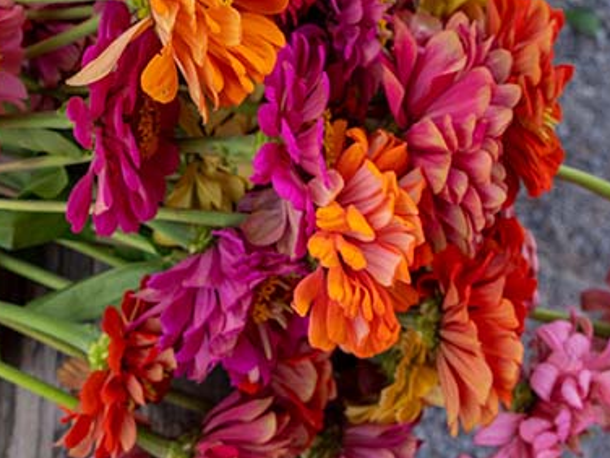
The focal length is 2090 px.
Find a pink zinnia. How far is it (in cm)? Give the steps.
Pixel: (451, 120)
Endpoints: (437, 20), (472, 252)
Apparent size = sqrt((472 - 437)**2 + (252 - 20)**2) = 235 px
Real size ~ 7.3 cm
Depth = focal length * real size / apparent size = 2090 * 7.3 / 235 = 64.9 cm
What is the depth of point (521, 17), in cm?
67.5
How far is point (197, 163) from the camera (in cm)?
69.8
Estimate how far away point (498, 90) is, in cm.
65.4
